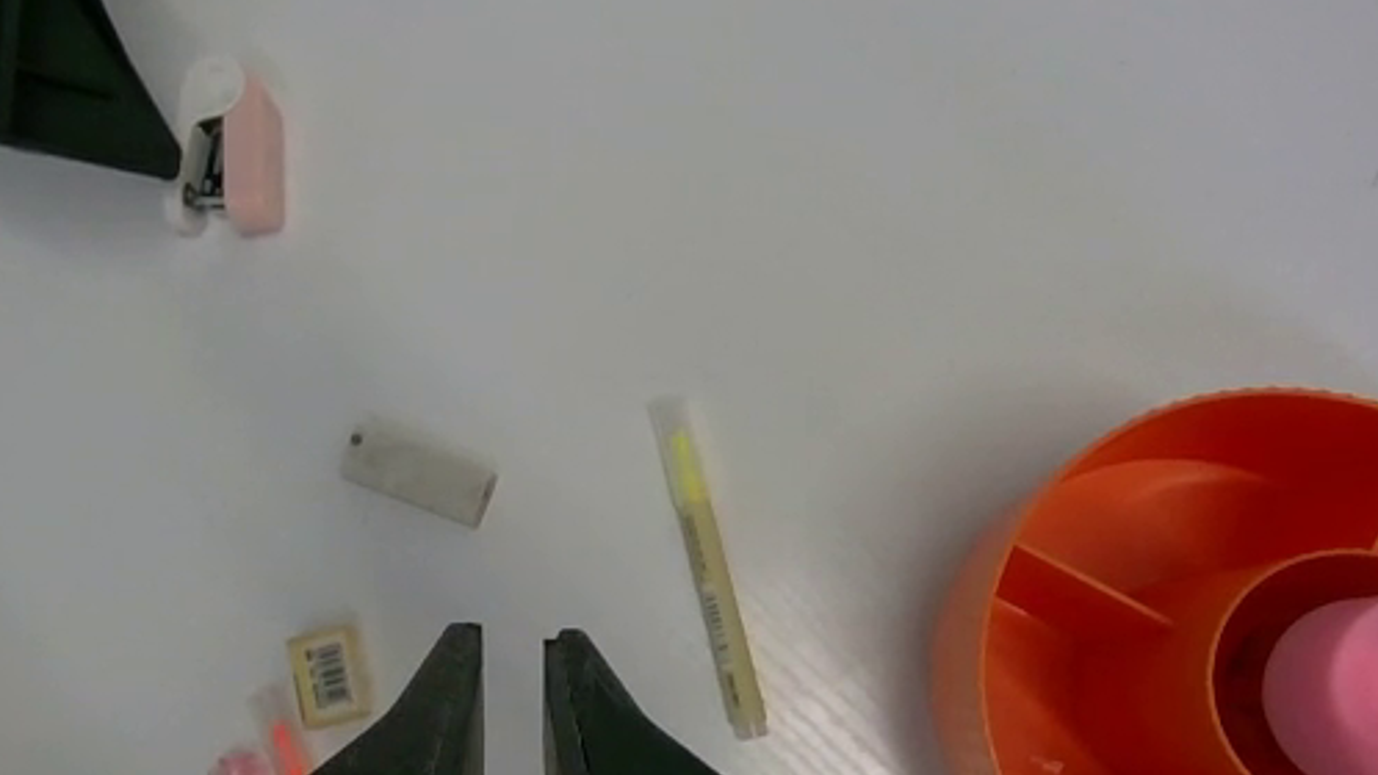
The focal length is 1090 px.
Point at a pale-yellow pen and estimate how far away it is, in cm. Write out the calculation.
Pixel: (706, 566)
Edge pixels: (665, 399), (753, 736)
Span in pixels = sqrt((753 - 665)^2 + (736 - 399)^2) = 348 px
True span ≈ 12.0 cm
Distance from the camera = focal length * true span / span in pixels = 1090 * 12.0 / 348 = 37.6 cm
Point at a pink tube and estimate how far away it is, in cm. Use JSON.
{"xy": [1329, 682], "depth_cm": 20.6}
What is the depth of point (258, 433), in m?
0.410
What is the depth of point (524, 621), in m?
0.381
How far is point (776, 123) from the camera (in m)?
0.402
